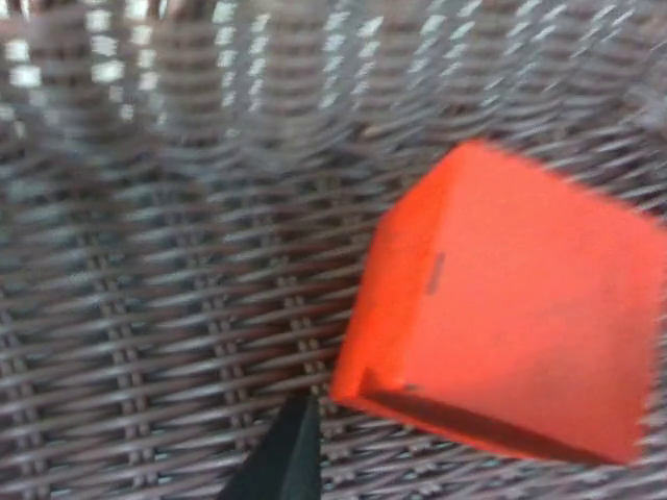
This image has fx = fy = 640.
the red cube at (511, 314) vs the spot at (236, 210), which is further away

the spot at (236, 210)

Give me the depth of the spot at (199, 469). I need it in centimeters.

14.8 centimeters

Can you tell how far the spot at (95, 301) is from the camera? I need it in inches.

5.8 inches

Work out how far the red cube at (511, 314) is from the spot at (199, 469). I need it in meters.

0.081 meters

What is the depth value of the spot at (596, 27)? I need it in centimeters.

15.4 centimeters

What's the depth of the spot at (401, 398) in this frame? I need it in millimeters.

116 millimeters

